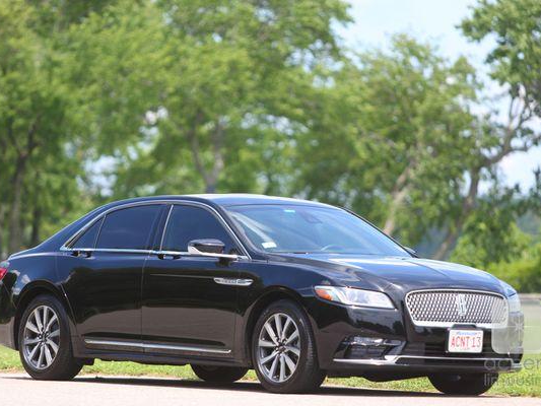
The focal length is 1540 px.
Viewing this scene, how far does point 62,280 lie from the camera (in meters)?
14.2

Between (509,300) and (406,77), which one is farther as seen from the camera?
(406,77)

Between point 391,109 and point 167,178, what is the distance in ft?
44.0

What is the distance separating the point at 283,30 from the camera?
61099 mm

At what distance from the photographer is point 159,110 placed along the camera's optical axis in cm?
6116

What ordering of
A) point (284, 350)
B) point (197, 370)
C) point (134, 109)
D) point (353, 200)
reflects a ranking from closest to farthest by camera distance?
point (284, 350) < point (197, 370) < point (134, 109) < point (353, 200)

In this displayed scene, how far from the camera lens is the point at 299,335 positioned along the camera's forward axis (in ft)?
39.3

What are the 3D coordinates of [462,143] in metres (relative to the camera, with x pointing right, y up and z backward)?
(7.95, 2.46, -63.90)

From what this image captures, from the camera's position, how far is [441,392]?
1335cm

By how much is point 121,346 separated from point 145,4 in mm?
50520

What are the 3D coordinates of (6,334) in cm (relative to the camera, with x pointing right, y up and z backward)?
(-252, -126, -1470)

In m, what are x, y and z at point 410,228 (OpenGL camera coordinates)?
(6.03, -1.11, -66.36)

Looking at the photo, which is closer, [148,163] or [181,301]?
[181,301]

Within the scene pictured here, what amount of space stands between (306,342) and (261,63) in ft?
164

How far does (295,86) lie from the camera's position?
6085 cm

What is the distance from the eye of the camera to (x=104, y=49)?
57458mm

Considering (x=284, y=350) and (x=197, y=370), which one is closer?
(x=284, y=350)

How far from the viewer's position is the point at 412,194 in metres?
65.1

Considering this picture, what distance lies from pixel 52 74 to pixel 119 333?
146 feet

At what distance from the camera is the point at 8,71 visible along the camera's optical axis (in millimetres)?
57246

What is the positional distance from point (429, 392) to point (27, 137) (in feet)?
154

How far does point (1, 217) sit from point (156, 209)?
52789 millimetres

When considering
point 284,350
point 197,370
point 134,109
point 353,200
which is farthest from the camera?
point 353,200
